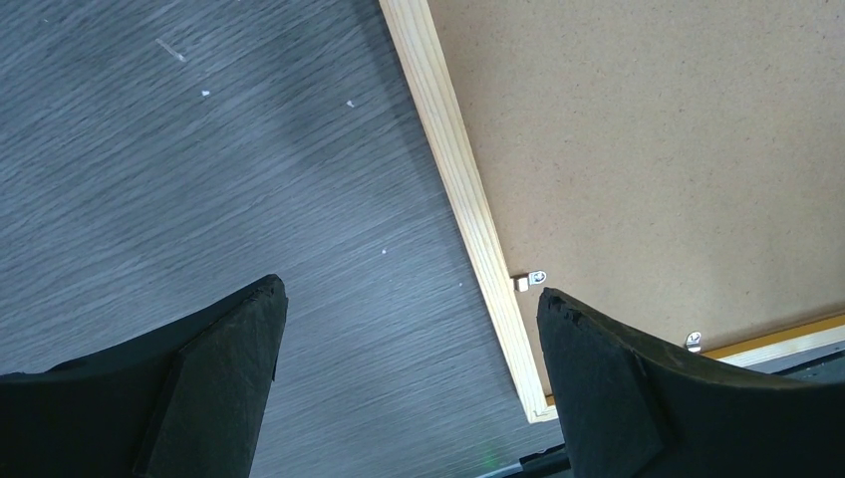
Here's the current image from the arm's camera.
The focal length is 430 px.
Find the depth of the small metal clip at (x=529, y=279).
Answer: 23 centimeters
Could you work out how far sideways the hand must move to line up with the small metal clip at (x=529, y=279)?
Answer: right: 6 centimeters
